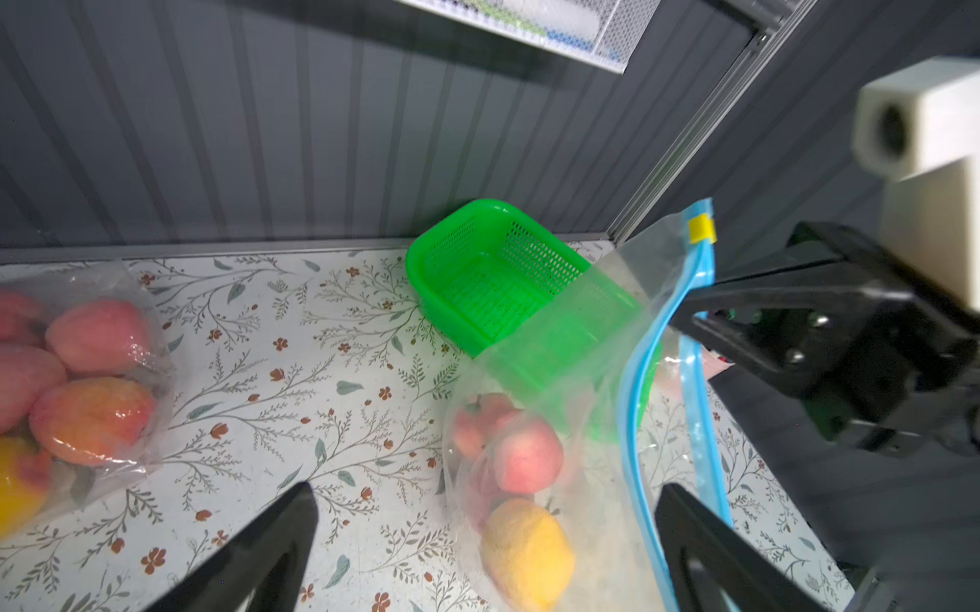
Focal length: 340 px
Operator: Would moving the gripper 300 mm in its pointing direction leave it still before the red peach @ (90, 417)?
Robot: no
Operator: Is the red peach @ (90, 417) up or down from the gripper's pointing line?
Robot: down
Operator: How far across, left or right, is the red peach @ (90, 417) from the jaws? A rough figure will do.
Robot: left 332 mm
